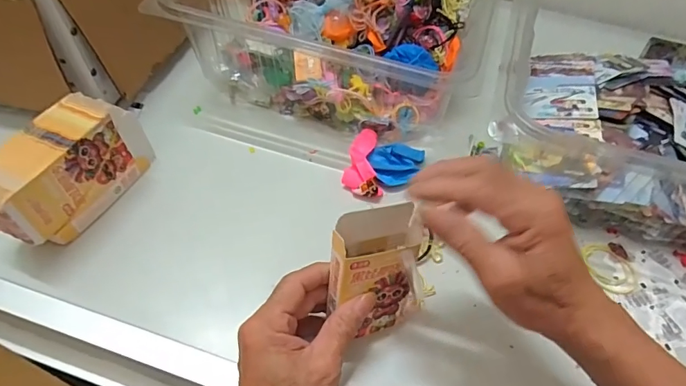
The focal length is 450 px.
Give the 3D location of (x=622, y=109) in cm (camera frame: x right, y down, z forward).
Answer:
(32.3, -9.6, 50.2)

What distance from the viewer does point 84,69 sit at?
510mm

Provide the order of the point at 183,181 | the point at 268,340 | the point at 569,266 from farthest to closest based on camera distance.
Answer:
1. the point at 183,181
2. the point at 268,340
3. the point at 569,266

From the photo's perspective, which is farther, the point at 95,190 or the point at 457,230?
the point at 95,190

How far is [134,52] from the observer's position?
0.544 m

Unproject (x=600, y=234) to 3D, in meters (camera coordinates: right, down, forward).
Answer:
(0.279, 0.045, 0.468)

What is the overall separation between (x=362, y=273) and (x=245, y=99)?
1.108 ft

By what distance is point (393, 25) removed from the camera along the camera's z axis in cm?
55.4

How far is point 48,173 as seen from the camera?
39.4 centimetres

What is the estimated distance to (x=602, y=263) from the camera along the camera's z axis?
44.2 centimetres

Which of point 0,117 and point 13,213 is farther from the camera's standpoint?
point 0,117

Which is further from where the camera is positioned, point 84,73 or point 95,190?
point 84,73

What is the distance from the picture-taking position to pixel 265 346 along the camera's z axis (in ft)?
0.985

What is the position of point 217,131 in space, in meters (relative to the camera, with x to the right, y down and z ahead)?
(-0.148, -0.072, 0.547)

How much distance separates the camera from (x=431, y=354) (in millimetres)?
385

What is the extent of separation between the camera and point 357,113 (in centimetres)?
53.2

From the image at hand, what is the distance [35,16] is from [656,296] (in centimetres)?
64.6

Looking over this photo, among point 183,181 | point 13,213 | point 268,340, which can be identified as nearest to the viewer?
point 268,340

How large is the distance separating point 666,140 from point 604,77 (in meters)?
0.115

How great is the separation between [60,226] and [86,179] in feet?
0.161

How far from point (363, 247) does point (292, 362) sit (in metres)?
0.099

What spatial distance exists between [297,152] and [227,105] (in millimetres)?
121

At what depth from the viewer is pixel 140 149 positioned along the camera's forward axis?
494 mm
